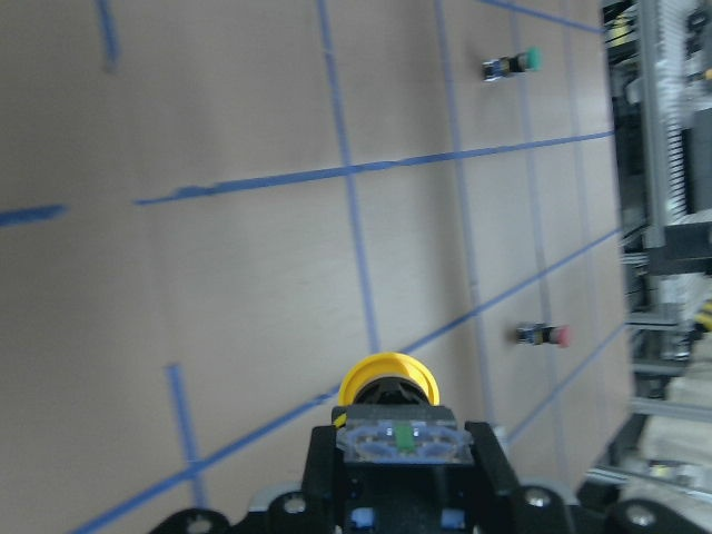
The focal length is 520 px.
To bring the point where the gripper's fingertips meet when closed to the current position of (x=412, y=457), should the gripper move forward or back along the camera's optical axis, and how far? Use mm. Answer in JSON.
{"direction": "back", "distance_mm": 26}

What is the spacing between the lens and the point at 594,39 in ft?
3.96

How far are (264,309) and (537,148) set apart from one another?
2.260 ft

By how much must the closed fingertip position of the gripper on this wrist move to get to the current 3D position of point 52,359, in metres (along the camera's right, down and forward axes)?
(-0.234, 0.008, 0.212)

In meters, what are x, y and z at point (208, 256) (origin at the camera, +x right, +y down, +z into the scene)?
(-0.136, -0.012, 0.466)

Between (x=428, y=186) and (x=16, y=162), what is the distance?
0.49 meters

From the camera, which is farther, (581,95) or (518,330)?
(581,95)

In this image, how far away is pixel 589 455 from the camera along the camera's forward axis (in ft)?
3.75

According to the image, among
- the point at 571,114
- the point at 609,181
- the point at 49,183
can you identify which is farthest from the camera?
the point at 609,181

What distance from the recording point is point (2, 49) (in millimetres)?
354

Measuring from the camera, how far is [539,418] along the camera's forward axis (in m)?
0.96

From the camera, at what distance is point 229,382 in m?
0.48

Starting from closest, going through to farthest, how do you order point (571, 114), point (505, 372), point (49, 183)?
point (49, 183)
point (505, 372)
point (571, 114)

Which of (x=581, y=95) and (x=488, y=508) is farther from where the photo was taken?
(x=581, y=95)

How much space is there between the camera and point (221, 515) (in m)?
0.11

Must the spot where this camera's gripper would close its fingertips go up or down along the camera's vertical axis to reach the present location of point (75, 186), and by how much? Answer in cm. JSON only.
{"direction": "up", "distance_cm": 12.0}

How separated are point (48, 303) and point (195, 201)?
0.14 m

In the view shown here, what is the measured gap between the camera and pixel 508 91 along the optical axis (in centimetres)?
89.1

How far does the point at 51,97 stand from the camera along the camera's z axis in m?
0.38

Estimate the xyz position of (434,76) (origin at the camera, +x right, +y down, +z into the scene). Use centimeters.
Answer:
(10.7, -27.3, 73.0)

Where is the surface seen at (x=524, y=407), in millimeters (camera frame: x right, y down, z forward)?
(293, 246, 916)

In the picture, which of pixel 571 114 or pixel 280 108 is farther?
pixel 571 114

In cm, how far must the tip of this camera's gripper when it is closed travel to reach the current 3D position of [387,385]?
2.6

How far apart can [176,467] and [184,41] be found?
1.213ft

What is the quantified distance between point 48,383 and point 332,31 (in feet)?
1.49

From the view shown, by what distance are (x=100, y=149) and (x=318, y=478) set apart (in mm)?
365

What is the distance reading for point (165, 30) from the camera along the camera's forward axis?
441 millimetres
